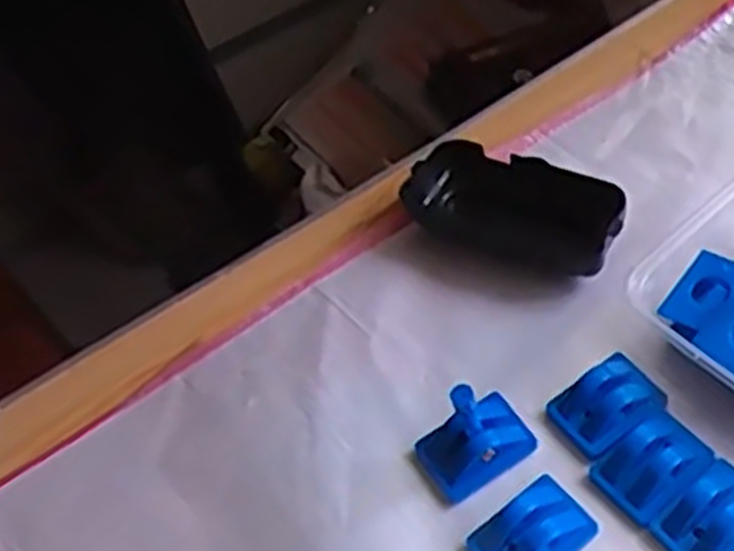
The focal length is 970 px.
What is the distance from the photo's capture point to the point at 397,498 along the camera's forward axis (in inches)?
16.25

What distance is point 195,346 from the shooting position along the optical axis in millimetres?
501

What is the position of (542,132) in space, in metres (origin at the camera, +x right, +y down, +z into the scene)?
(0.099, -0.081, 0.545)

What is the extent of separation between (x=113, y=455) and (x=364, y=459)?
0.117 meters

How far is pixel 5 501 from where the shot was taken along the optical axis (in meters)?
0.469

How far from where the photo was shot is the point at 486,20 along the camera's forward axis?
127.6 centimetres

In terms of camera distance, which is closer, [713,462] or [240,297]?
[713,462]

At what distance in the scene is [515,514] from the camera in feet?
1.264

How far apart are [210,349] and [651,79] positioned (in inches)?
11.29

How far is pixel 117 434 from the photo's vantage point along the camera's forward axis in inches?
18.72

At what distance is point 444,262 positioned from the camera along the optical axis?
501mm

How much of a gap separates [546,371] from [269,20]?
956 millimetres

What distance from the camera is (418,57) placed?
127.7 cm

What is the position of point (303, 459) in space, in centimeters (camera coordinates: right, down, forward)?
(-2.6, 7.9, 43.3)

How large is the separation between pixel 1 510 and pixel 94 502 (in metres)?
0.042

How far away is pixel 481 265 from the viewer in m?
0.489

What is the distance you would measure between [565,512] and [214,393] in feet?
0.589

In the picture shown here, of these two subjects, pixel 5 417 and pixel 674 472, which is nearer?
pixel 674 472

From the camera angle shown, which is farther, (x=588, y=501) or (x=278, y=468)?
(x=278, y=468)

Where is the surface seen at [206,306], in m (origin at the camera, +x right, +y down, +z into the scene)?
(-0.077, 0.016, 0.512)

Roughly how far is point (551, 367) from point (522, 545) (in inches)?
3.47

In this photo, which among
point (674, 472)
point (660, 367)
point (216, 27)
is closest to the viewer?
point (674, 472)

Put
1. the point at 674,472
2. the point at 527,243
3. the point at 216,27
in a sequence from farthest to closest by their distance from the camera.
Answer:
1. the point at 216,27
2. the point at 527,243
3. the point at 674,472
